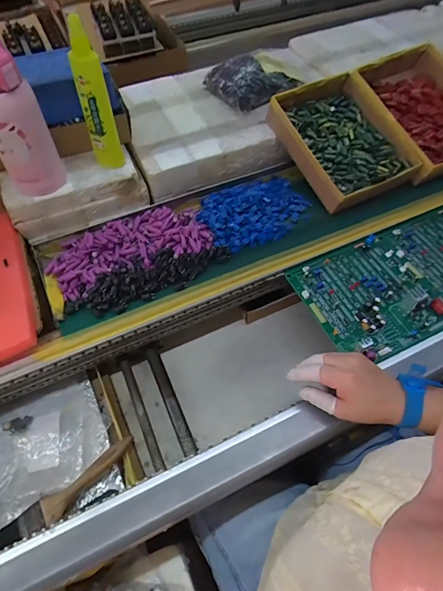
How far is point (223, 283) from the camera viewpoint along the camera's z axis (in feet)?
1.783

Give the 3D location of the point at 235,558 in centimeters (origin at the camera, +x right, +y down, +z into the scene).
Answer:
(1.9, 36.5, 49.5)

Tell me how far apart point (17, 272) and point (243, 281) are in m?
0.333

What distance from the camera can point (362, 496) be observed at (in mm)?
300

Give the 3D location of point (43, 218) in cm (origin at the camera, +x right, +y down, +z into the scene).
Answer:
(-29.2, -12.6, 58.7)

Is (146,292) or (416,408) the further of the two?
(146,292)

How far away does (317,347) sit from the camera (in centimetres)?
60.1

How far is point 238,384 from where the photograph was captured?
1.924 feet

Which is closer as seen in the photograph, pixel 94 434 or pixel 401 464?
pixel 401 464

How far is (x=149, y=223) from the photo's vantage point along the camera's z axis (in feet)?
1.931

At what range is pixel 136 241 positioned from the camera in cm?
58.0

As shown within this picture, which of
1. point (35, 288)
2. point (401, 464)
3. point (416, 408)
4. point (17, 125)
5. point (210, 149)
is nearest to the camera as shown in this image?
point (401, 464)

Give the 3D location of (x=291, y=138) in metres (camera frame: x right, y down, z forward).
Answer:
(0.122, -0.273, 0.622)

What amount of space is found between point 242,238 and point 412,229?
0.297 metres

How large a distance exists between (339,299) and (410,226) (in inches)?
8.37

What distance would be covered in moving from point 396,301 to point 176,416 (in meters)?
0.365

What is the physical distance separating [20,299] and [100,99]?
304 millimetres

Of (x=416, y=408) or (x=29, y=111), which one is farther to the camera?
(x=29, y=111)

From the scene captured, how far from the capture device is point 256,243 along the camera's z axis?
58.5 cm

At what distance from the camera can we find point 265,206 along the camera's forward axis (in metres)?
0.621

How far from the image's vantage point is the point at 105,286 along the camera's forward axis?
1.697 ft

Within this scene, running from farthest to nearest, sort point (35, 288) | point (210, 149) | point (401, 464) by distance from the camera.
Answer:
point (210, 149) > point (35, 288) > point (401, 464)

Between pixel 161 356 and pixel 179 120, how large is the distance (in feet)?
1.433
